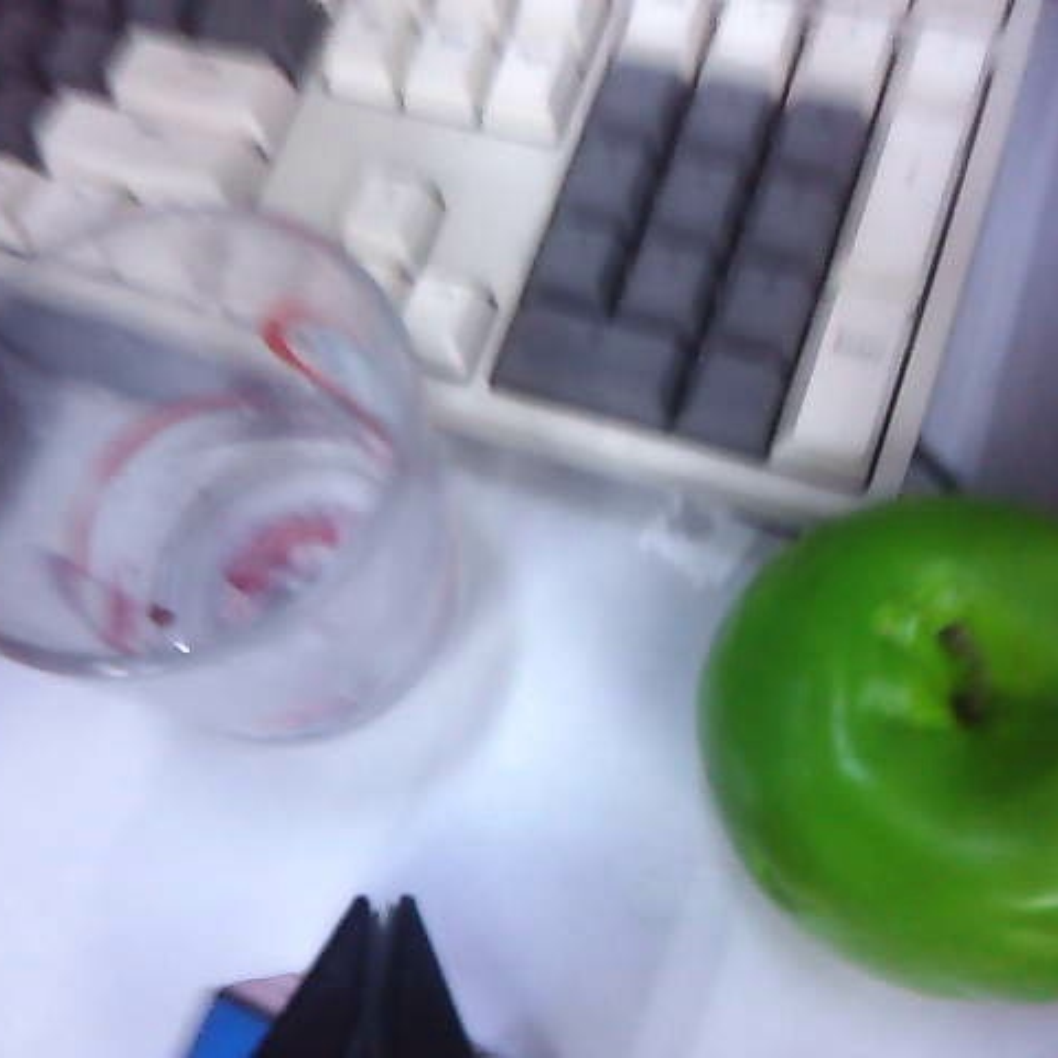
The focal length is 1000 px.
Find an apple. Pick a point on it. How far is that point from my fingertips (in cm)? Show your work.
Where the fingertips would meet: pixel (381, 916), depth ≈ 9.6 cm
Apple: pixel (935, 693), depth ≈ 14.5 cm
Forward = object depth - fingertip depth = 14.5 - 9.6 = 4.9 cm
Right of the fingertips ≈ 7.5 cm
Down from the fingertips ≈ -1.3 cm
Distance = sqrt(forward^2 + right^2 + down^2) = sqrt(4.9^2 + 7.5^2 + (-1.3)^2) = 9.1 cm
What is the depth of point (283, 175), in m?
0.222
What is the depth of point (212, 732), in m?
0.220
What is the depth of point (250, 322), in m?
0.192
